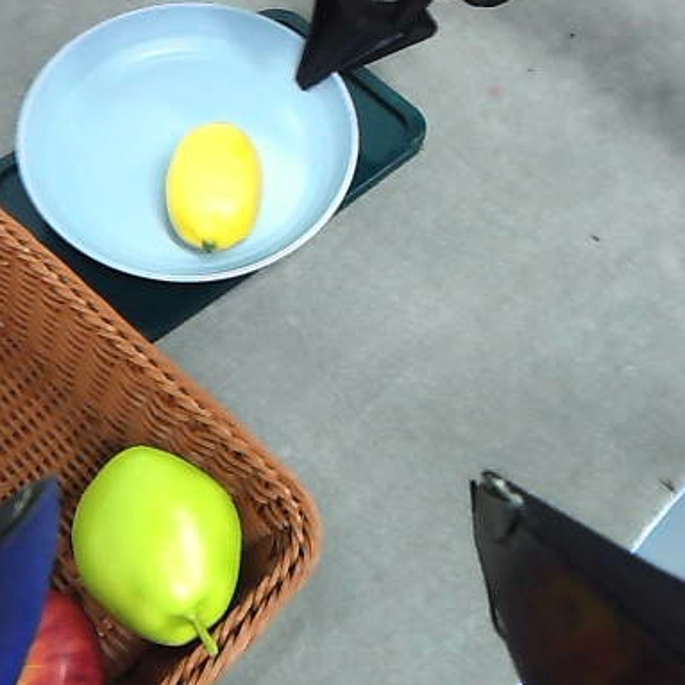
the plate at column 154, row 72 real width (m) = 0.207
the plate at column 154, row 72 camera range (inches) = 21.9
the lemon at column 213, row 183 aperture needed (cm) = 5.5
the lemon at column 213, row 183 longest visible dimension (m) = 0.081
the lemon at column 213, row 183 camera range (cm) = 47.1
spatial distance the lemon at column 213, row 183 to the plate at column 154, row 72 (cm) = 13.3
